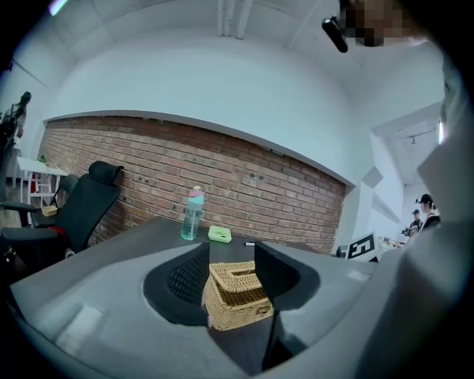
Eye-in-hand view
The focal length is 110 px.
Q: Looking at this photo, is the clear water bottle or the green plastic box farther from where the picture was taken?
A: The green plastic box
